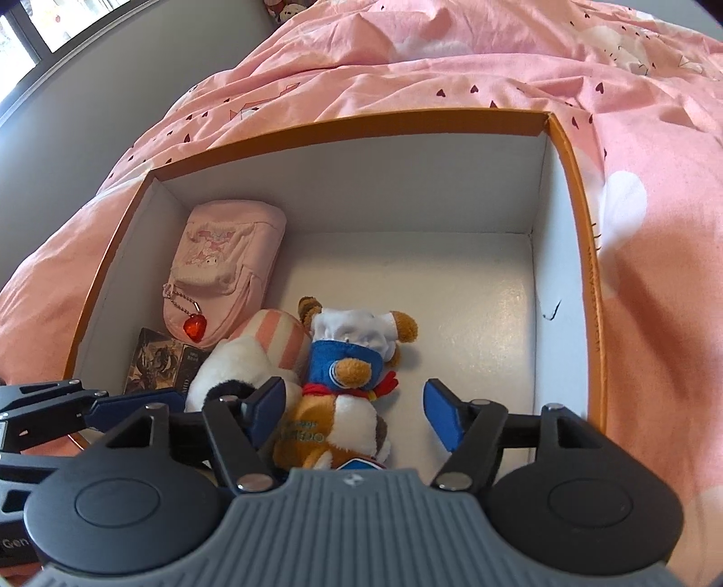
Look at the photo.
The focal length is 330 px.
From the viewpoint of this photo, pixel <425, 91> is 30.5 centimetres away.
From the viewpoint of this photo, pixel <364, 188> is 22.6 centimetres away.
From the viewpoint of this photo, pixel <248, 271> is 23.0 centimetres away.
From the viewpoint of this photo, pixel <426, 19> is 35.8 centimetres away.
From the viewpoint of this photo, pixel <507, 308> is 21.7 centimetres away.
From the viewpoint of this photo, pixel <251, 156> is 21.1 centimetres away.
